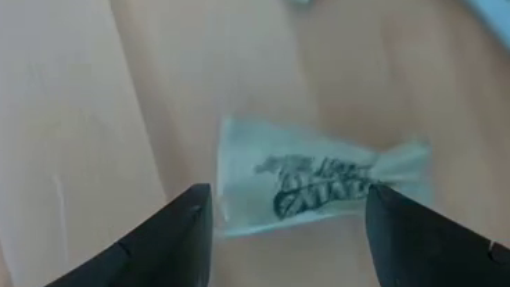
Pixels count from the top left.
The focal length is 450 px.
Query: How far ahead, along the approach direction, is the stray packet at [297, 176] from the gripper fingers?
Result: 7 millimeters
